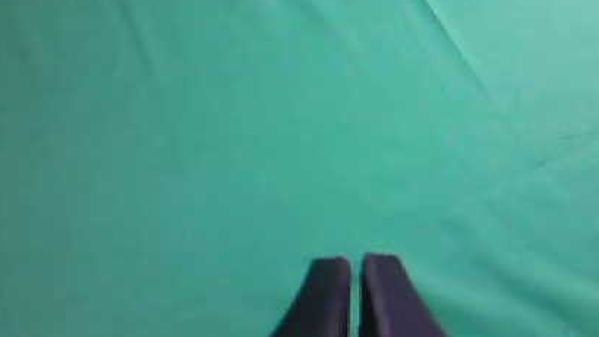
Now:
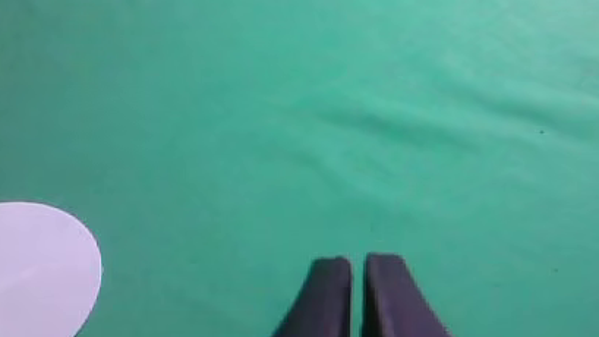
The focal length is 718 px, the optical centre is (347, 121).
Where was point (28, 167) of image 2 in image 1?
[43, 298]
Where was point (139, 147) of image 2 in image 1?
[160, 287]
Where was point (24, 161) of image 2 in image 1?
[38, 289]
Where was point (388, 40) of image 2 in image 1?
[419, 181]
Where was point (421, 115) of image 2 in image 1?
[448, 291]
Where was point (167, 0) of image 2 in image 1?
[186, 82]
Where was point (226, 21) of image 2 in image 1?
[249, 124]
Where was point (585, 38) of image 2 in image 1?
out of view
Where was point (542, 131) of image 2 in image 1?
[565, 331]
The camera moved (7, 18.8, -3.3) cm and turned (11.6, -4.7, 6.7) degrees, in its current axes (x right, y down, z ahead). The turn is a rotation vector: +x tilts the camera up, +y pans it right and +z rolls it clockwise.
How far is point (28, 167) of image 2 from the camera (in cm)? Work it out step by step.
Match in image 1: (43, 298)
Lens distortion: small
Without the rotation = (43, 298) rotated by (-11.6, 4.7, -6.7) degrees = (122, 488)
Parallax in y = 488 - 167 = 321 px
Pixels from centre = 488 - 121 = 367 px
Depth = (focal length × move down - pixels from centre × move ahead) / parallax = (718 × 18.8 - 367 × (-3.3)) / 321 = (13498.4 - (-1211.1)) / 321 = 14709.5 / 321 = 45.8 cm
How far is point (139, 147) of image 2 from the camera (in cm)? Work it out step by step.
Match in image 1: (160, 287)
Lens distortion: small
Without the rotation = (160, 287) rotated by (-11.6, 4.7, -6.7) degrees = (241, 464)
Parallax in y = 464 - 147 = 317 px
Pixels from centre = 464 - 121 = 343 px
Depth = (focal length × move down - pixels from centre × move ahead) / parallax = (718 × 18.8 - 343 × (-3.3)) / 317 = (13498.4 - (-1131.9)) / 317 = 14630.3 / 317 = 46.2 cm
